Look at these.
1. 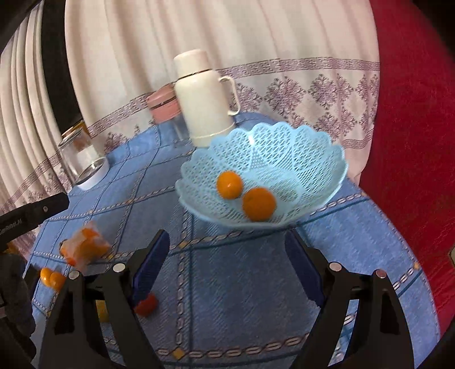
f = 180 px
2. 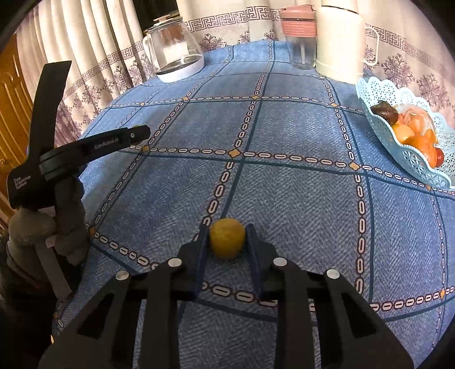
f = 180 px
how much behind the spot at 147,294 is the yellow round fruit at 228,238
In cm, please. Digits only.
4.1
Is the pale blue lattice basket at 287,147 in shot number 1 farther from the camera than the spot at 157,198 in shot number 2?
yes
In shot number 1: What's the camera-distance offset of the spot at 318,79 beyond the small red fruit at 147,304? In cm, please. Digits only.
38.9
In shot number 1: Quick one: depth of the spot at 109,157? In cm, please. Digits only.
54.7
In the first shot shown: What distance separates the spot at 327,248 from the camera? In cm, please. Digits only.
14.5
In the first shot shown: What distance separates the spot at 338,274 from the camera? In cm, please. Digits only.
6.1
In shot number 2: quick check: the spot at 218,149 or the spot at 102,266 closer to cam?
spot at 102,266
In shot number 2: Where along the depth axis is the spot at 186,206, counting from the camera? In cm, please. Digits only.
14.7
